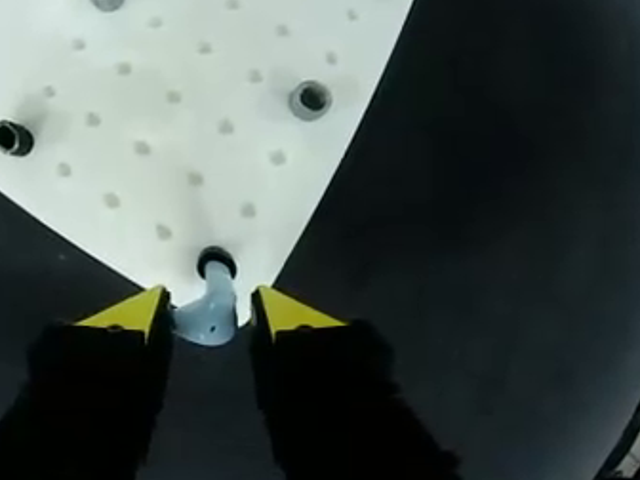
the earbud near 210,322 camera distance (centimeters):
10.0
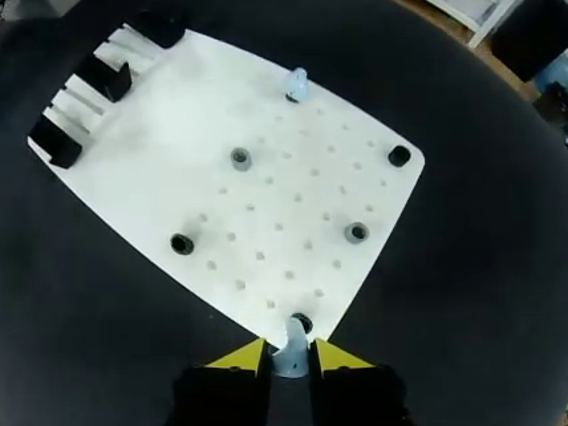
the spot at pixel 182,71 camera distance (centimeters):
18.8
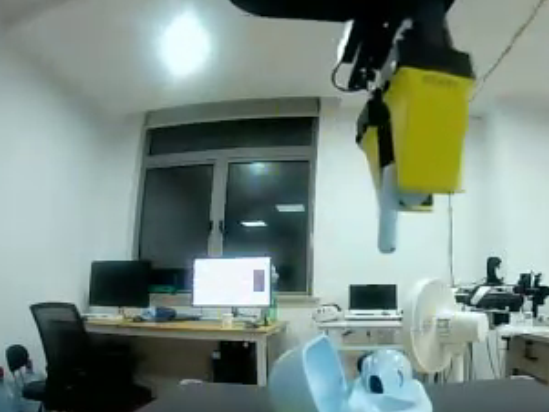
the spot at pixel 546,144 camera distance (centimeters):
239.8
